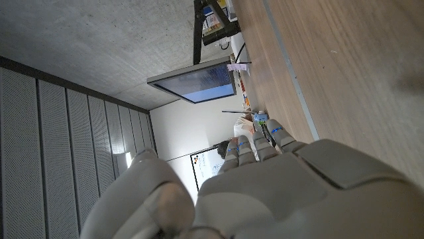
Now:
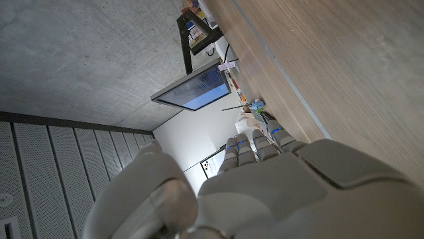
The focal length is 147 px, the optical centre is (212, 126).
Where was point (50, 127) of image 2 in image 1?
[40, 81]
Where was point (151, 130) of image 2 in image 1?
[148, 109]
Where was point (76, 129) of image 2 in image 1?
[68, 90]
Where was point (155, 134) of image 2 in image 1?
[151, 114]
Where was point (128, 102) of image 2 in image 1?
[129, 76]
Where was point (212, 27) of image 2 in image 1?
[231, 19]
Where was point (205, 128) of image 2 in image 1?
[203, 122]
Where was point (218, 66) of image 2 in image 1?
[228, 65]
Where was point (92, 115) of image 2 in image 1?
[88, 80]
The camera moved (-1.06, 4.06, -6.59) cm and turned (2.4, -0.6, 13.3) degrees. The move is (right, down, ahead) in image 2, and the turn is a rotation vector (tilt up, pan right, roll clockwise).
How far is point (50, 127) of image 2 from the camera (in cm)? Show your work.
In image 1: (40, 81)
Lens distortion: small
With the camera's turn undone = (40, 81) rotated by (-2.4, 0.6, -13.3) degrees = (40, 128)
Shift in x = 40 - 50 = -10 px
Pixels from centre = 40 - 212 = -172 px
Depth = (focal length * move right - pixels from centre * move ahead) / shift = (147 * (-1.06) - (-172) * (-6.59)) / (-10) = (-155.82 - 1133.48) / (-10) = -1289.3 / (-10) = 128.9 cm
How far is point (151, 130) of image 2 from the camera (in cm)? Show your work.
In image 1: (148, 109)
Lens distortion: small
With the camera's turn undone = (148, 109) rotated by (-2.4, 0.6, -13.3) degrees = (148, 130)
Shift in x = 148 - 151 = -3 px, too small to triangulate
Depth by eye ~ 266.8 cm
